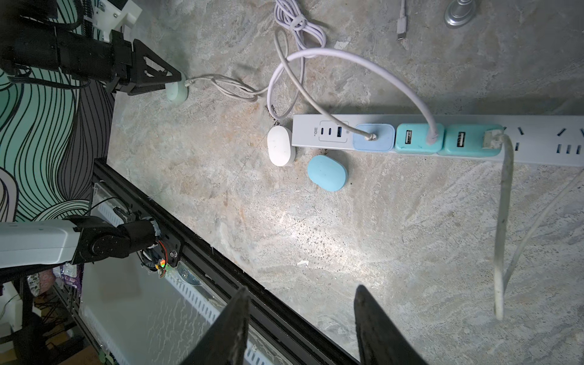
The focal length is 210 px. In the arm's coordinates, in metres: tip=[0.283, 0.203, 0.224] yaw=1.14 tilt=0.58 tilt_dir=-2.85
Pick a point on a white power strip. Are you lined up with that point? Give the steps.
White power strip: pixel (538, 142)
Spot straight below the gripper: (359, 211)
Gap right in the picture: about 0.169 m
Gap up in the picture: about 0.082 m
Picture right, in the arm's axes = (cos(yaw), sin(yaw)) = (cos(1.14), sin(1.14)) = (0.418, 0.909)
Picture up, in the arm's axes = (-sin(yaw), cos(yaw)) = (-0.909, 0.418)
Move = gap right * picture right + gap up * picture up = 0.169 * (0.418, 0.909) + 0.082 * (-0.909, 0.418) = (-0.004, 0.188) m
New position = tip + move = (0.283, 0.203) + (-0.004, 0.188) = (0.279, 0.391) m
Distance to move = sqrt((-0.004)^2 + 0.188^2) = 0.188 m
Lined up (within 0.02 m)? 0.188 >= 0.02, so no
